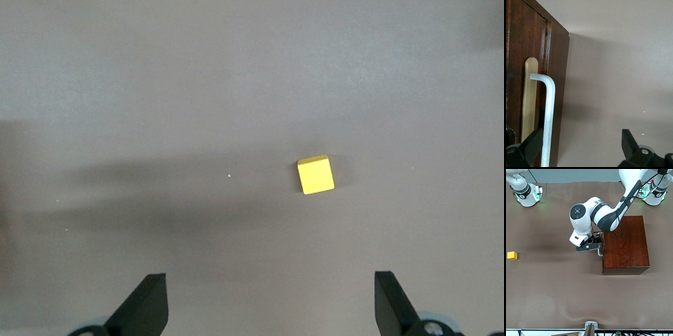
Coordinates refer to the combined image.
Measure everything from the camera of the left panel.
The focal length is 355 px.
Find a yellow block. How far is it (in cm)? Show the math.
Pixel: (315, 175)
Edge pixels: (311, 157), (319, 192)
Size in the image = sqrt((319 - 311)^2 + (192 - 157)^2) = 36 px
Physical size: about 5.6 cm
Distance = focal length * physical size / size in the image = 355 * 5.6 / 36 = 55.2 cm
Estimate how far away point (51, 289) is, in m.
0.649
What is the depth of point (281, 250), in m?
0.622
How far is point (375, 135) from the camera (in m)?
0.587
